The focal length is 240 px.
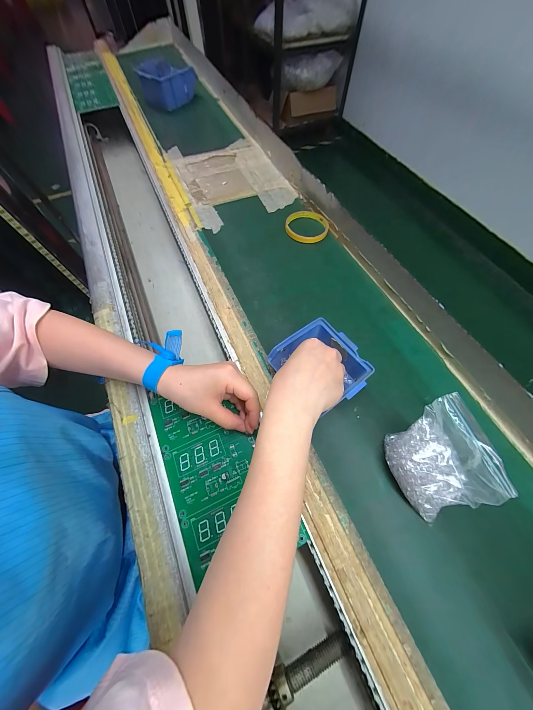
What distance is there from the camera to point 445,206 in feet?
4.885

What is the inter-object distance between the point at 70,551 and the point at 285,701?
0.275 metres

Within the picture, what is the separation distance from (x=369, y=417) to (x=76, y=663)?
1.425ft

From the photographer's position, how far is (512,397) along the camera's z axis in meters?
0.281

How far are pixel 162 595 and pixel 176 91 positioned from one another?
1151 millimetres

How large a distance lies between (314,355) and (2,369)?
335 millimetres

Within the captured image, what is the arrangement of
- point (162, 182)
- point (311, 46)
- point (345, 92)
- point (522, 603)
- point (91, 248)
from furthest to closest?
point (345, 92), point (311, 46), point (162, 182), point (91, 248), point (522, 603)

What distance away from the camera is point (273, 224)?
478 mm

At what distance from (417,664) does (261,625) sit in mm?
177

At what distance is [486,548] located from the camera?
0.251 metres

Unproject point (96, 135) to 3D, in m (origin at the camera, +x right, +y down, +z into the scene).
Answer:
(-0.608, -0.786, 0.856)

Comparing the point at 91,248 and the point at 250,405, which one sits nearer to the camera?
the point at 250,405

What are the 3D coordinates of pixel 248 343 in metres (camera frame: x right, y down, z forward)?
(-0.027, -0.017, 0.354)

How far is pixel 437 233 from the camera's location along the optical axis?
165.4 cm

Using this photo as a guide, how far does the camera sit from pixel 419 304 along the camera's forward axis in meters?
0.348

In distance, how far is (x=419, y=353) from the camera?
1.153 feet

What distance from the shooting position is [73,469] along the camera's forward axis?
0.246 meters

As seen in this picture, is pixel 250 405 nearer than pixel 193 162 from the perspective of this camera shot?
Yes

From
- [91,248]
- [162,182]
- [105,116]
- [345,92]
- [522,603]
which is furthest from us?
[345,92]

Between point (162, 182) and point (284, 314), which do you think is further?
point (162, 182)

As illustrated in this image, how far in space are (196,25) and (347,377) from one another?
257.7 centimetres

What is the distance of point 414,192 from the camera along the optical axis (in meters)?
1.584

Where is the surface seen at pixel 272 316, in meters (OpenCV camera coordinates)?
(0.010, -0.062, 0.381)
